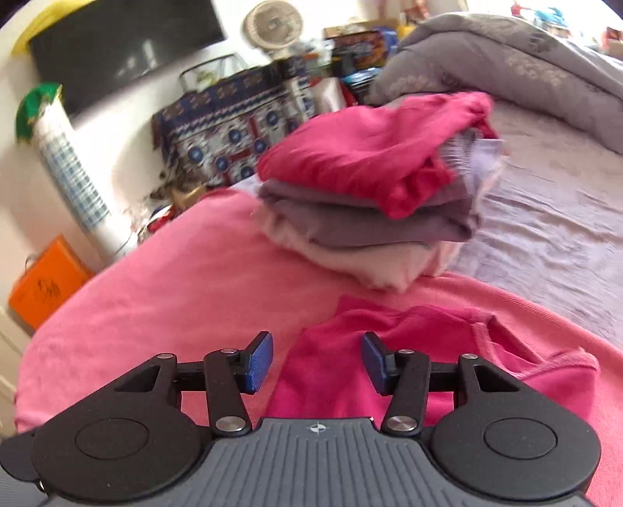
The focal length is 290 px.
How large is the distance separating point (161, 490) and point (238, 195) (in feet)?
1.35

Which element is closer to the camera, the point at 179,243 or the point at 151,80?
the point at 179,243

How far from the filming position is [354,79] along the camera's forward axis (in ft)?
4.40

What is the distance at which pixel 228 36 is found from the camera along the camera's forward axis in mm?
1128

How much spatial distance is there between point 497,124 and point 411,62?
308 mm

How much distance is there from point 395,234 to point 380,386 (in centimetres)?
14.5

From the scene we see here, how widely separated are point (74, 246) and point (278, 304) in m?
1.32

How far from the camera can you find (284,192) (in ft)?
0.86

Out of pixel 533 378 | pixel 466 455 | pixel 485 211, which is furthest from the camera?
pixel 485 211

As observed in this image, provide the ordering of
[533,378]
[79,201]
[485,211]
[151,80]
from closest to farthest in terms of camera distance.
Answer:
1. [533,378]
2. [485,211]
3. [79,201]
4. [151,80]

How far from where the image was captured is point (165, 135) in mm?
1024

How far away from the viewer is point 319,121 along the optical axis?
31.1 cm

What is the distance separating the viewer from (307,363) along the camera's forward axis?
0.19 metres

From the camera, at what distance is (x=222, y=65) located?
46.98 inches

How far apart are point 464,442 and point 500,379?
33mm

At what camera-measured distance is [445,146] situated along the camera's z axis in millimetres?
194

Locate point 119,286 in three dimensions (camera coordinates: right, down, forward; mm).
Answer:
(-266, 23, 327)

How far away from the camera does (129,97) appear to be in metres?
0.98

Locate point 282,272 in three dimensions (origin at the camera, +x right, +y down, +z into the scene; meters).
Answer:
(-0.034, 0.003, 0.285)

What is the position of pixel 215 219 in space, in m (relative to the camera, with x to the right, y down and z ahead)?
(-0.138, -0.067, 0.376)

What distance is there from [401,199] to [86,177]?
3.813ft

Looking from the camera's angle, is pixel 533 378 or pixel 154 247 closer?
pixel 533 378

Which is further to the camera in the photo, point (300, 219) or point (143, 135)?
point (143, 135)
